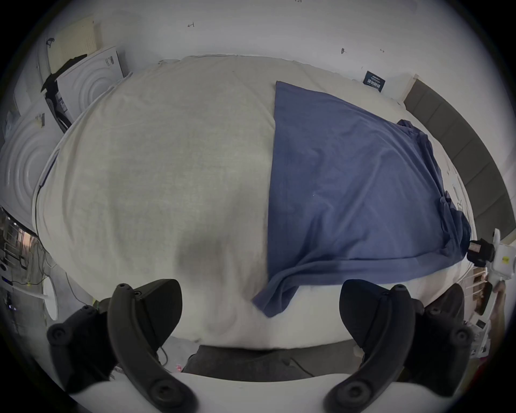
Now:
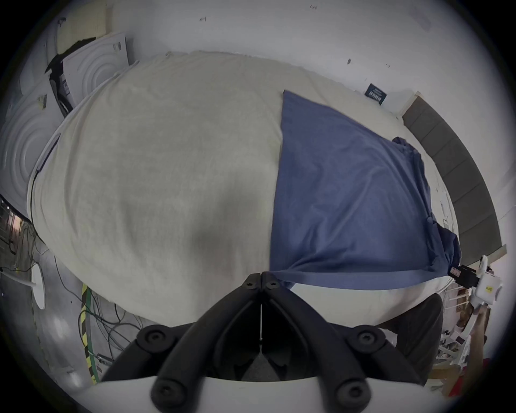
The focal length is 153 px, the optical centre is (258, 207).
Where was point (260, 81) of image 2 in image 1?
[251, 76]
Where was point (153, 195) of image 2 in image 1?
[140, 197]
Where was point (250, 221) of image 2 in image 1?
[242, 216]
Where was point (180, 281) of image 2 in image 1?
hidden
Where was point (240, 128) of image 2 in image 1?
[229, 120]
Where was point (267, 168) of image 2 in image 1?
[259, 157]
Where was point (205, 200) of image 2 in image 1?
[191, 197]
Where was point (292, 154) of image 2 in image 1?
[287, 140]
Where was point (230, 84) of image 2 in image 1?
[220, 82]
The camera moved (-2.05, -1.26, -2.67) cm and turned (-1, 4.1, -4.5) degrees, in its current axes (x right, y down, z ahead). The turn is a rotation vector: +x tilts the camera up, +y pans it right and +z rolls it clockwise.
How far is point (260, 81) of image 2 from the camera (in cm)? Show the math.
Match in image 1: (251, 76)
Lens distortion: too large to triangulate
Estimated depth ≈ 36.4 cm
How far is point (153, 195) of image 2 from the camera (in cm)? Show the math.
Match in image 1: (140, 197)
Lens distortion: too large to triangulate
Estimated depth ≈ 17.6 cm
